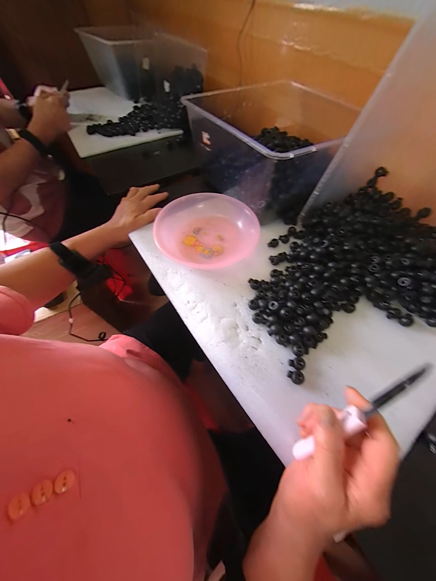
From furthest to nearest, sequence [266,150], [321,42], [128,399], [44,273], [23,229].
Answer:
[23,229], [321,42], [44,273], [266,150], [128,399]

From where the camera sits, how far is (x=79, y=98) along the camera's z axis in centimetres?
70.0

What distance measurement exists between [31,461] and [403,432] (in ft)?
1.228

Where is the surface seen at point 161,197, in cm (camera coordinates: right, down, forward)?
(-13.2, -21.7, 45.8)

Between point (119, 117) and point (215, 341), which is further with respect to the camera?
point (119, 117)

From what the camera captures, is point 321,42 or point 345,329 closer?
point 345,329

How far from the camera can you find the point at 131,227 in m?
0.407

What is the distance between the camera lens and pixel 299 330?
0.944 feet

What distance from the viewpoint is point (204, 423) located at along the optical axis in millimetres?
455

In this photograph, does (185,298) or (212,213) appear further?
(212,213)

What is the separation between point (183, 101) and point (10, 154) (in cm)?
53.3

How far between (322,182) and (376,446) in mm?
379

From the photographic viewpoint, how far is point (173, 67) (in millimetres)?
677

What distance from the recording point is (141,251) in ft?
1.270

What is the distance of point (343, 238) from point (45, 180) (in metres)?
0.896

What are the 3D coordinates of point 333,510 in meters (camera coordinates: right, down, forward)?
(0.091, 0.172, 0.154)

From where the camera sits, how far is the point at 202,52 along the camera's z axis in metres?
0.545

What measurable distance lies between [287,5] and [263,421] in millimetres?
845

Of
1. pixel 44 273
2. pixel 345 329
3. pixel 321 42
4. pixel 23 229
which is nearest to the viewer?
pixel 345 329

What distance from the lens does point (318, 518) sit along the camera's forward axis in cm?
15.9

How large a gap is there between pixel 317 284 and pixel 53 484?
0.367 meters

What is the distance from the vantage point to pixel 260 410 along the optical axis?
0.834 ft

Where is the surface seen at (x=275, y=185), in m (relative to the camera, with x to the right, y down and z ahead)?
(0.111, -0.204, 0.380)
